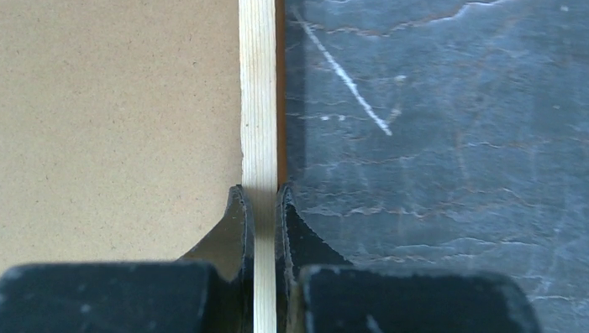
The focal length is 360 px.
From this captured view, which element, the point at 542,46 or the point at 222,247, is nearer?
the point at 222,247

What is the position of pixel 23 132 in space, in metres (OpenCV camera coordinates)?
(-0.133, -0.017, 0.168)

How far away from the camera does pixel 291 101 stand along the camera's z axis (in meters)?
0.159

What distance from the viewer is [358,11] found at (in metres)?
0.153

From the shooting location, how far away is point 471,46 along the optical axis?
148 mm

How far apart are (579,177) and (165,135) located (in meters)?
0.170

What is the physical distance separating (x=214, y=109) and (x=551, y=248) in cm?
14.8

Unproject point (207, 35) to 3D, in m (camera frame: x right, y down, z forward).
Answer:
(-0.038, -0.058, 0.155)

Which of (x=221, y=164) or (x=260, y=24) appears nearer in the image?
(x=260, y=24)

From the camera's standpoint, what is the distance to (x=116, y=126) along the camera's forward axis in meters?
0.162

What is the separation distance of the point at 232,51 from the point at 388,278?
14.0 centimetres

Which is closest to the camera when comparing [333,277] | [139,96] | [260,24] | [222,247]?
[333,277]

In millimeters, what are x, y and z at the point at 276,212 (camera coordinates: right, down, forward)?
(-6, 14, 112)

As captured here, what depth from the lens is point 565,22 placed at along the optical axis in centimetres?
14.3

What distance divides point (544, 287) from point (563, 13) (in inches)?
4.19

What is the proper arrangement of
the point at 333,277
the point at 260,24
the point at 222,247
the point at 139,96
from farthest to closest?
the point at 139,96, the point at 260,24, the point at 222,247, the point at 333,277

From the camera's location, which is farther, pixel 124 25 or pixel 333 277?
pixel 124 25

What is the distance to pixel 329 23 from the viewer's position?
0.155 meters

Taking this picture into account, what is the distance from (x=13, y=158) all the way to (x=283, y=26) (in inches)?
5.79

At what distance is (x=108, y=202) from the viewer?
0.547ft

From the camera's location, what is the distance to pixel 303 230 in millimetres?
98

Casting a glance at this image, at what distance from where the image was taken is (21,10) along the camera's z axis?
16.2cm

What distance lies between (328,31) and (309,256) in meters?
0.108
